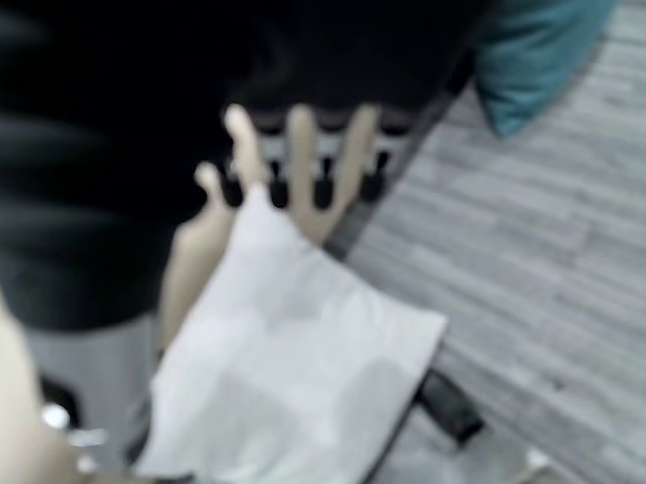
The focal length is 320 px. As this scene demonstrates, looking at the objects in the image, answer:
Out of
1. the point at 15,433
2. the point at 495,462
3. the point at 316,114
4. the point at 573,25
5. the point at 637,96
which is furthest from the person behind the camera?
the point at 637,96

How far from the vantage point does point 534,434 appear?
491 millimetres

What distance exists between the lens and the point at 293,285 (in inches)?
18.75

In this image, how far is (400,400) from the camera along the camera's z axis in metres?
0.499

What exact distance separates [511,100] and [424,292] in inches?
16.09

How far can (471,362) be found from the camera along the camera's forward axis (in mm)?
555

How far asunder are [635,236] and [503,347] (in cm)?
28.5

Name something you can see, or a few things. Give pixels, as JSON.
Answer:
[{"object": "white cushion", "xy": [291, 372]}]

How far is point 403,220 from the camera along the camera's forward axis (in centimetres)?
69.7

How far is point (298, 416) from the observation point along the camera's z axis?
1.450 ft

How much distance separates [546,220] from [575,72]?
0.344 metres

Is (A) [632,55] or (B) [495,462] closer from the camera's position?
(B) [495,462]

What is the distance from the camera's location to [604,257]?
1.838 feet

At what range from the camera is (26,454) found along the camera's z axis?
1.209 feet

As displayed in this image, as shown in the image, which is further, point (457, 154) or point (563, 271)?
point (457, 154)

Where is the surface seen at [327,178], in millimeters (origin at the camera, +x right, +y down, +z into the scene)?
(2, -31, 159)

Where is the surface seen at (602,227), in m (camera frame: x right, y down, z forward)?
(0.480, -0.024, 0.577)

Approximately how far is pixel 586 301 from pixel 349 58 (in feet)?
2.123
